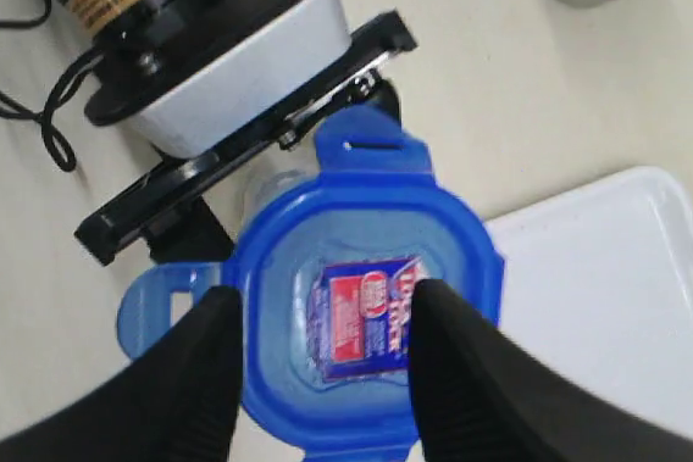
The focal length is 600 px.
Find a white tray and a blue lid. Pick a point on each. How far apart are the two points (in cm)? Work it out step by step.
White tray: pixel (600, 283), depth ≈ 38.2 cm
Blue lid: pixel (375, 210), depth ≈ 16.8 cm
Gap in the image plane ≈ 17.5 cm
Depth gap = 38.2 − 16.8 = 21.4 cm
Straight-line distance = √(gap in the image plane² + depth gap²) = √(17.5² + 21.4²) = 27.6 cm
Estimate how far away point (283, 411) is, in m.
0.162
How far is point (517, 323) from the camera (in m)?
0.371
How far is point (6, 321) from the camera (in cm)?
31.8
